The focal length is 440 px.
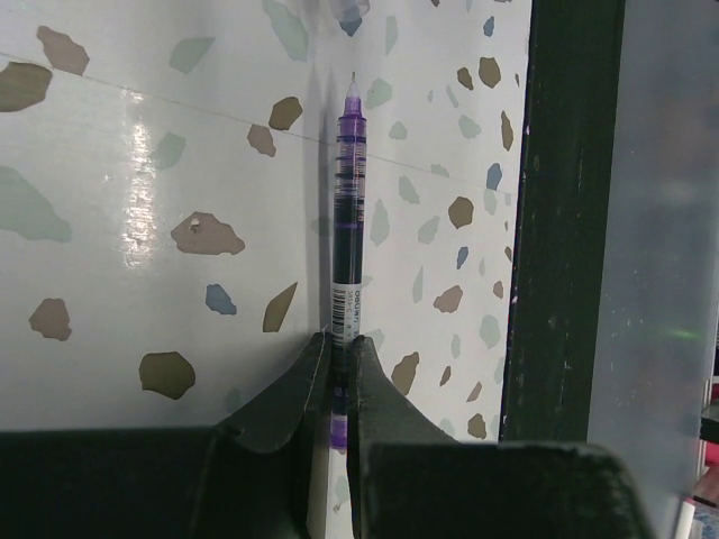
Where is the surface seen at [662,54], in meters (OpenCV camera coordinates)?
(0.249, -0.184, 0.365)

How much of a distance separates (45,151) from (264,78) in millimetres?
62

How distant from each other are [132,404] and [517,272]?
0.635 ft

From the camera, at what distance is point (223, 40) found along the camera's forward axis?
4.82 inches

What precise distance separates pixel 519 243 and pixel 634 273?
0.182 metres

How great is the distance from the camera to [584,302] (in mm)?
294

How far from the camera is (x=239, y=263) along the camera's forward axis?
0.430 feet

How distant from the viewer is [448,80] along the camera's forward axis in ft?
0.625

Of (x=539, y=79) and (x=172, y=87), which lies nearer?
(x=172, y=87)

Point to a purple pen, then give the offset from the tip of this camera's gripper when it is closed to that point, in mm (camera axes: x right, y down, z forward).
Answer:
(348, 202), offset (3, -46, -12)

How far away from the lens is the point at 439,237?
0.637 feet

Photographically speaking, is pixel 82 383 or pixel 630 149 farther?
pixel 630 149

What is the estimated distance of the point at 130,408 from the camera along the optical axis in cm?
11.3

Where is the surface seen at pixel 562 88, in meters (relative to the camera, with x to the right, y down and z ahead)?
(0.115, -0.109, 0.255)

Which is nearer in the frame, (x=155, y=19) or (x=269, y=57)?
(x=155, y=19)

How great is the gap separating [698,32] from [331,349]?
0.527 m

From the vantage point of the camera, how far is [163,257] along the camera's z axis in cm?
11.6

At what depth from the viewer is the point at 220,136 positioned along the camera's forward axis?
4.88 inches
